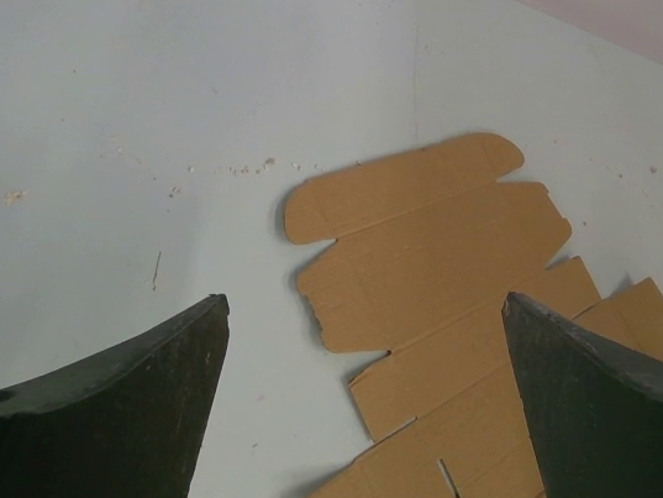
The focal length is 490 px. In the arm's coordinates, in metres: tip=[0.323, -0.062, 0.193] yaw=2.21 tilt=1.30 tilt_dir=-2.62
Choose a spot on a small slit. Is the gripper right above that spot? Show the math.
Small slit: pixel (448, 480)
Spot straight below the gripper: (258, 376)
Offset right in the picture ≈ 0.132 m
Offset up in the picture ≈ -0.062 m
Picture right, in the arm's axes = (cos(yaw), sin(yaw)) = (cos(2.21), sin(2.21)) = (-0.597, 0.803)
Picture up, in the arm's axes = (-sin(yaw), cos(yaw)) = (-0.803, -0.597)
Move = offset right × picture right + offset up × picture up = 0.132 × (-0.597, 0.803) + (-0.062) × (-0.803, -0.597) = (-0.029, 0.143) m
Target = tip + move = (0.323, -0.062) + (-0.029, 0.143) = (0.294, 0.081) m
Distance to move = √((-0.029)² + 0.143²) = 0.146 m
Lined up (within 0.02 m)? 0.146 ≥ 0.02, so no
